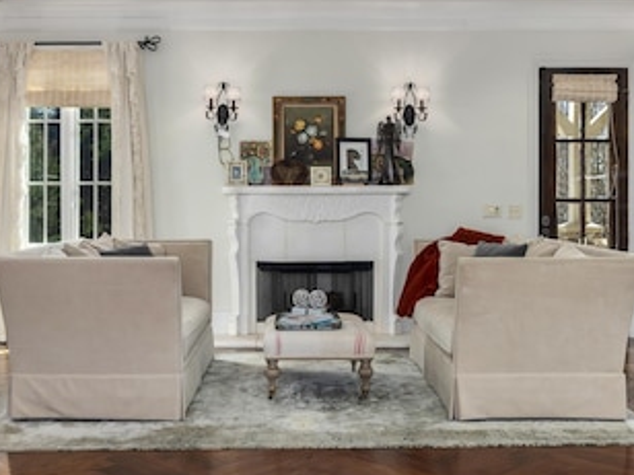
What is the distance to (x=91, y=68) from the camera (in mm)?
6888

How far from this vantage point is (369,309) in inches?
274

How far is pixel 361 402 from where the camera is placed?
15.5ft

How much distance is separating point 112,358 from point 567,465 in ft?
7.55

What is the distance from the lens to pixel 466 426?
14.0 feet

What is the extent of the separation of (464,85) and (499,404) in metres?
3.50

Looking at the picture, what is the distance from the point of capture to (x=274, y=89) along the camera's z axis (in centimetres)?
699

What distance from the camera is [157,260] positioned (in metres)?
4.11

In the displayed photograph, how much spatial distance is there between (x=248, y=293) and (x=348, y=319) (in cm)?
200

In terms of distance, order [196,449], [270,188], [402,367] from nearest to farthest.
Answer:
[196,449] < [402,367] < [270,188]

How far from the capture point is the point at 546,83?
23.3 feet

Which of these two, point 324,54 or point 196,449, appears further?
point 324,54

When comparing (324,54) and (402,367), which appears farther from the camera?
(324,54)

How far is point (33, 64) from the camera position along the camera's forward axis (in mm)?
6879

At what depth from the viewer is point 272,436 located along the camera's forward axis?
4.07 metres

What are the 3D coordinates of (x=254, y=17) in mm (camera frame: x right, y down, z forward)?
(-543, -1899, 6945)

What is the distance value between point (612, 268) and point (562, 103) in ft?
10.8

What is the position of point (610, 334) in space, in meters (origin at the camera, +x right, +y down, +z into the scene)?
(1.53, 0.50, 4.30)

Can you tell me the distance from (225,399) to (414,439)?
127 cm

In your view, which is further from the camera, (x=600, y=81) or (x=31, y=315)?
(x=600, y=81)

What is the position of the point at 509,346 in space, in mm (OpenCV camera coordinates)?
(1010, 571, 4319)

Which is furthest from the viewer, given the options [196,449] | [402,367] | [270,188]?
[270,188]

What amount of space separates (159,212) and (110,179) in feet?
1.68
